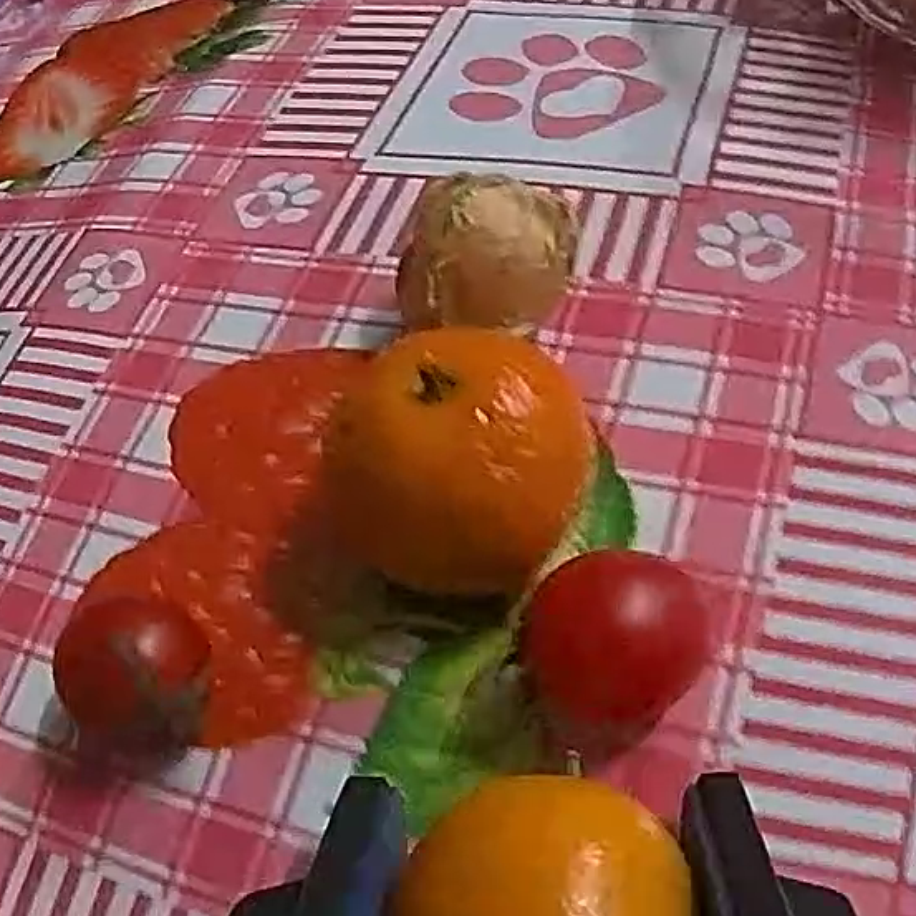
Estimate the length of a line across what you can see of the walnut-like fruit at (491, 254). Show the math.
Actual size ≈ 2.8 cm
Edges: (402, 252), (577, 257)
Size in the image = √((577 − 402)² + (257 − 252)²) = 175 px
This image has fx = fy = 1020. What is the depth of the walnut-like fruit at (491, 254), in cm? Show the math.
Distance = focal length × actual size / size in the image = 1020 × 2.8 / 175 = 16.3 cm
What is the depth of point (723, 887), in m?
0.095
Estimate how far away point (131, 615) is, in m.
0.134
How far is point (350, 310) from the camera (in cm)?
18.2
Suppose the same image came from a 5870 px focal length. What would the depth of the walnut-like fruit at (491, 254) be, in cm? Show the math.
Distance = focal length × actual size / size in the image = 5870 × 2.8 / 175 = 93.9 cm
